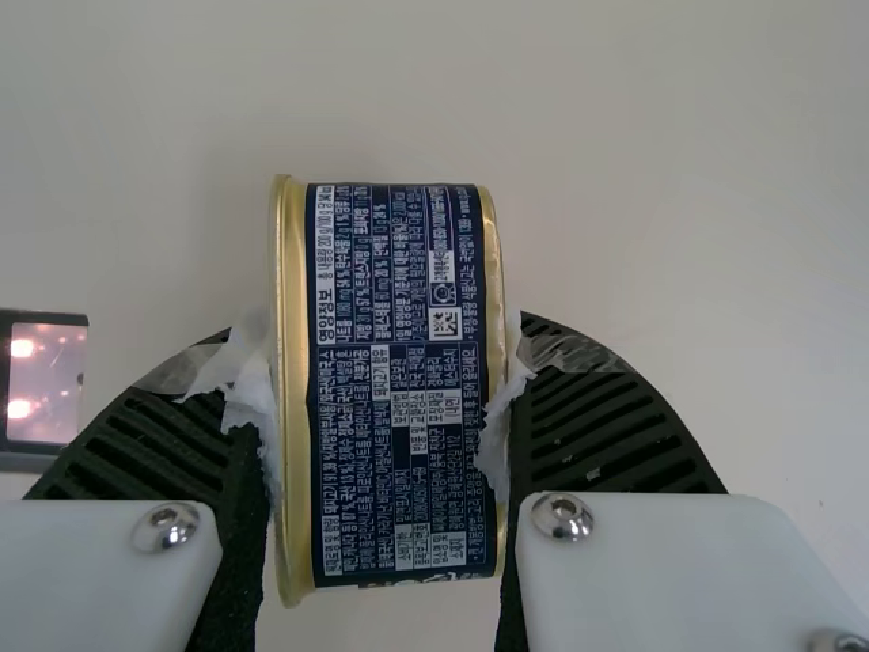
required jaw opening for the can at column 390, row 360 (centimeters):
4.2
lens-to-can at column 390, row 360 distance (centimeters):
10.2
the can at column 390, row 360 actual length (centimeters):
7.8
